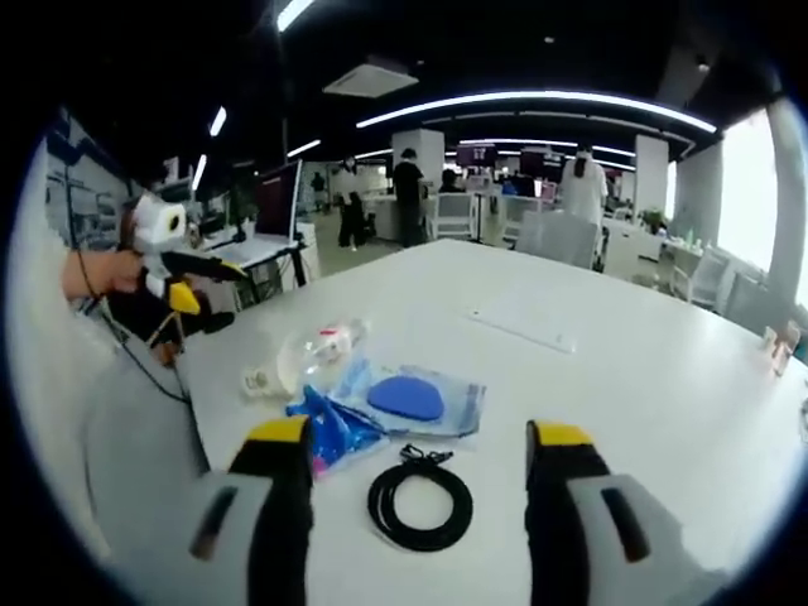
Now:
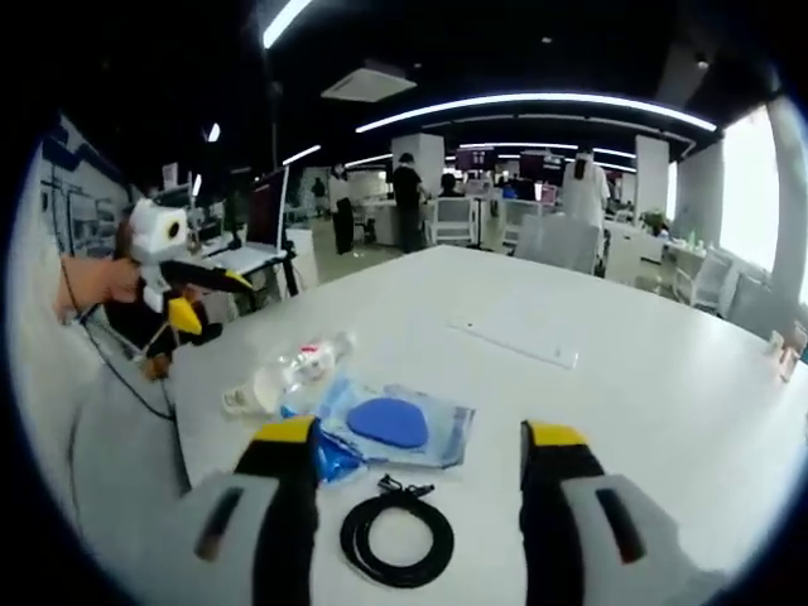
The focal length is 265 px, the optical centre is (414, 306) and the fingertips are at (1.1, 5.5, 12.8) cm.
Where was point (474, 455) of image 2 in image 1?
[487, 426]
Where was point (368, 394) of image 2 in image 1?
[385, 373]
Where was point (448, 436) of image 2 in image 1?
[463, 409]
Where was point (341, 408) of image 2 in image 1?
[360, 387]
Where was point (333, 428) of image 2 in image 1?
[355, 404]
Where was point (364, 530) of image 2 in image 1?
[389, 496]
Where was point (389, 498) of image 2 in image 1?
[411, 466]
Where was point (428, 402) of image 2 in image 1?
[442, 380]
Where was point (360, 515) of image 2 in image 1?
[385, 482]
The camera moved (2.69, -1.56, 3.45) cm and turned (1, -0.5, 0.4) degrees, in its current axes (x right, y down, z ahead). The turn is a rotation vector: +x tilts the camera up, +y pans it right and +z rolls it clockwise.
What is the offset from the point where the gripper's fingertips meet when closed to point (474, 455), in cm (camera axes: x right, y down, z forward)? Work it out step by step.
Same point in image 1: (487, 426)
Lens distortion: too large to triangulate
Depth by eye ≈ 28.1 cm
Right of the camera ≈ 7.2 cm
Down from the camera ≈ 18.2 cm
Offset = (right, down, depth) − fingertips = (7.2, 18.2, 28.1) − (1.1, 5.5, 12.8) = (6.1, 12.7, 15.3) cm
Is that point where the fingertips would close? no
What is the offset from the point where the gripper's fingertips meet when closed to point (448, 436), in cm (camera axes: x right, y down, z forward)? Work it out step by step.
Same point in image 1: (463, 409)
Lens distortion: too large to triangulate
Depth by eye ≈ 29.9 cm
Right of the camera ≈ 4.2 cm
Down from the camera ≈ 16.0 cm
Offset = (right, down, depth) − fingertips = (4.2, 16.0, 29.9) − (1.1, 5.5, 12.8) = (3.1, 10.5, 17.1) cm
Is that point where the fingertips would close? no
